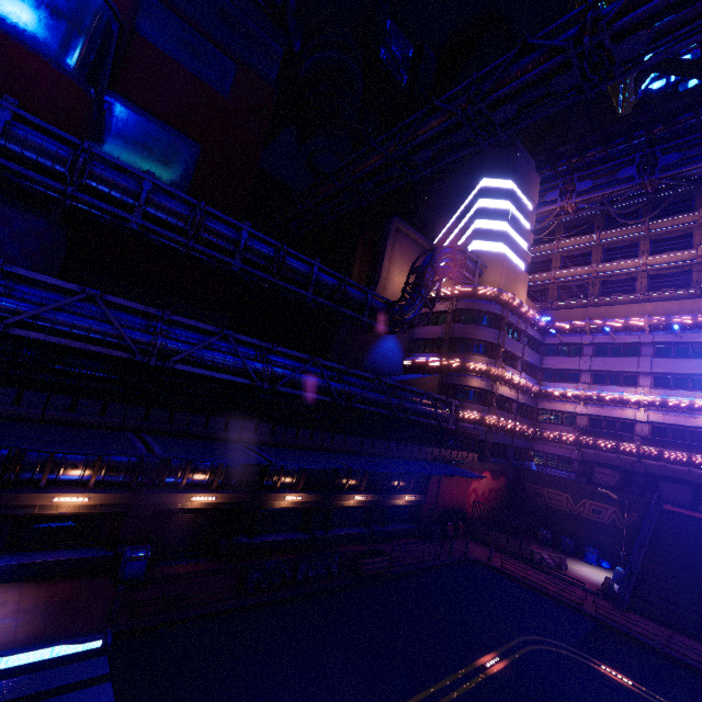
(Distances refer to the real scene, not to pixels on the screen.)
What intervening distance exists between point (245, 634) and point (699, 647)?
74.9 ft

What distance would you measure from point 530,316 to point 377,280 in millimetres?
17535

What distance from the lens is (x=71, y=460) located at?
13.6m

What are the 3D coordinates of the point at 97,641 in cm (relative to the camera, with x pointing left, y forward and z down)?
(770, 1065, 880)

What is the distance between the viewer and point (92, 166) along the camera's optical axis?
15578mm

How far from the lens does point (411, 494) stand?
85.7 feet

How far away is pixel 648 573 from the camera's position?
22.8m

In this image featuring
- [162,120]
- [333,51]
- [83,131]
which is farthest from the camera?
[333,51]

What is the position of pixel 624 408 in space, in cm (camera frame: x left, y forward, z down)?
(-2687, 3447, 566)

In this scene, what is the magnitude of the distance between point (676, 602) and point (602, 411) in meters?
18.3

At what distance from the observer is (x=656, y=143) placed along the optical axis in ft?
133

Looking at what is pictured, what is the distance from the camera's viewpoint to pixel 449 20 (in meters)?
55.7

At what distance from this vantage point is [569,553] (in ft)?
97.5

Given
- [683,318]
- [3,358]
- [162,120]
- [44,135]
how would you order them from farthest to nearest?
[683,318], [162,120], [44,135], [3,358]

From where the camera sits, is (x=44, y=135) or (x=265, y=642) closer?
(x=265, y=642)

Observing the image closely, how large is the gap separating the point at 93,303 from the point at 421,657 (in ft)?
60.7

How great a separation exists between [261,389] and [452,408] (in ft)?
51.0

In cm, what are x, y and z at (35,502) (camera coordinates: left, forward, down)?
(1139, 1268, 549)

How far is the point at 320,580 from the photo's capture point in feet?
55.1

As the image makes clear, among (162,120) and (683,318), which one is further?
(683,318)

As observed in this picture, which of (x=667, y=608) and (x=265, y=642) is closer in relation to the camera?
(x=265, y=642)

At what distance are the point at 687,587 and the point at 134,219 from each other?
37.1m

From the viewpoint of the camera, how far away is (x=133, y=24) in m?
23.9
